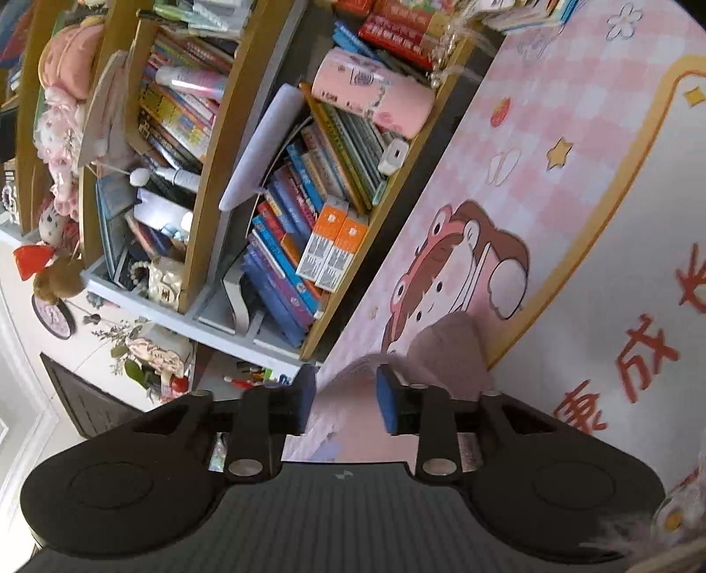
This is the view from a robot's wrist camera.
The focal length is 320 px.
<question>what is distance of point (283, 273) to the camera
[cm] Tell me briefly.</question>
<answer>In this image, the depth of point (283, 273) is roughly 66.5 cm.</answer>
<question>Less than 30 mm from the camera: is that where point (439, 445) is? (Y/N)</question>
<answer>N</answer>
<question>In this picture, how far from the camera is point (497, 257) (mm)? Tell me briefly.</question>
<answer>The distance between the lens and point (497, 257) is 212 mm.</answer>
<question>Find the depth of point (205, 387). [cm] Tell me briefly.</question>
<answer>The estimated depth of point (205, 387) from the camera is 101.3 cm.</answer>
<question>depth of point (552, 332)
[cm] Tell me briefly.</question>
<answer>Point (552, 332) has a depth from the camera of 13.7 cm.</answer>
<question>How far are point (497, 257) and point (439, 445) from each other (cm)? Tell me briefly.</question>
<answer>Point (497, 257) and point (439, 445) sit about 18.3 cm from each other.</answer>
